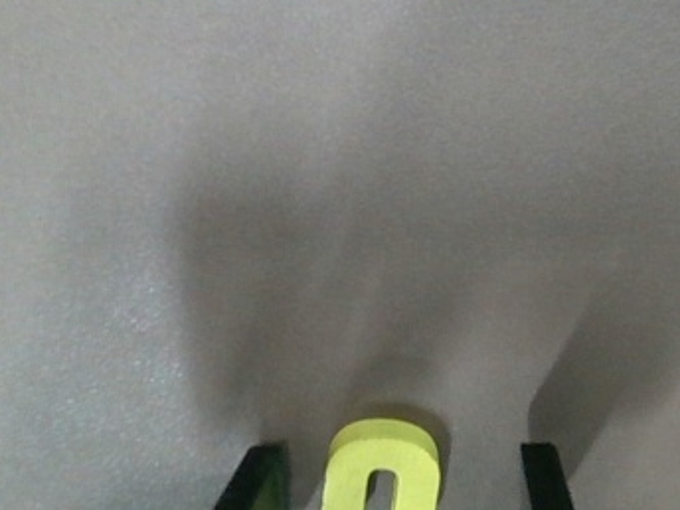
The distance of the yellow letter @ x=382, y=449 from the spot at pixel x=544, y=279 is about 5 cm.
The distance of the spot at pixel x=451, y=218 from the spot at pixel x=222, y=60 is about 5 cm.
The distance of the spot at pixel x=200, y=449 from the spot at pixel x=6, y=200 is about 6 cm.
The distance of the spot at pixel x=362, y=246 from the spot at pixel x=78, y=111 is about 6 cm.
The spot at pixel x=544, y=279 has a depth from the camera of 15 cm.
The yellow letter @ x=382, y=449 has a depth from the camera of 15 cm.
